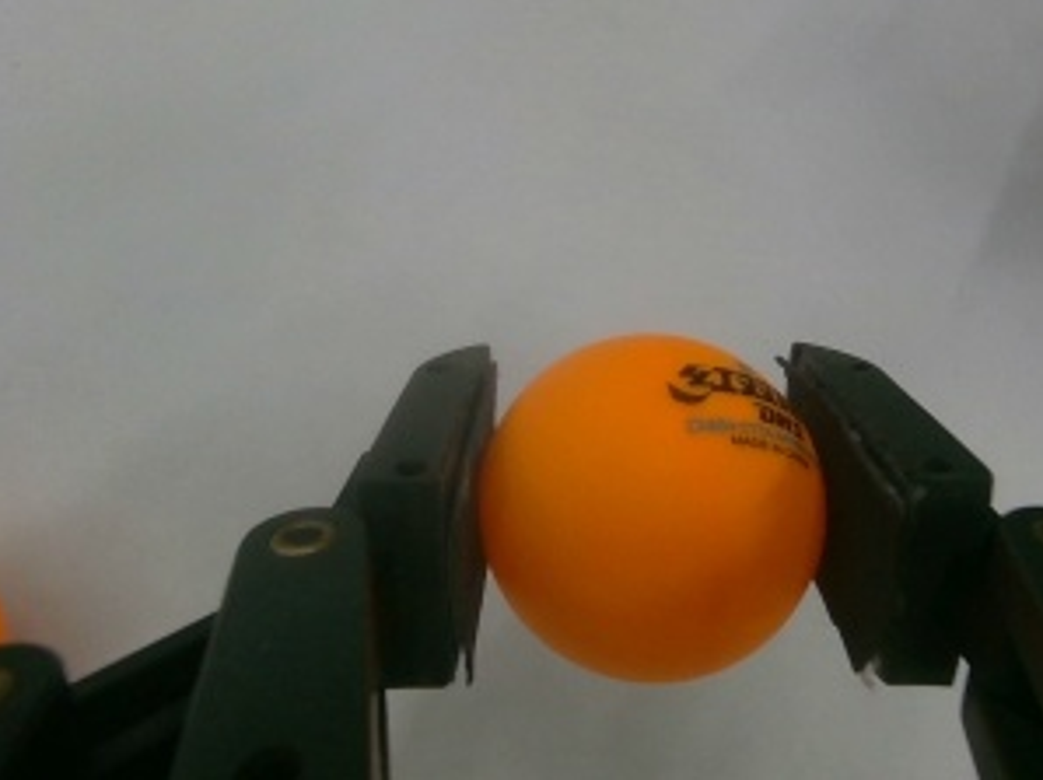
Input: Test: the orange ball at pixel <652, 484> width greater than 17 millimeters? (Y/N)
Output: Y
Input: What depth does the camera see the orange ball at pixel <652, 484> at?
Output: about 68 millimeters
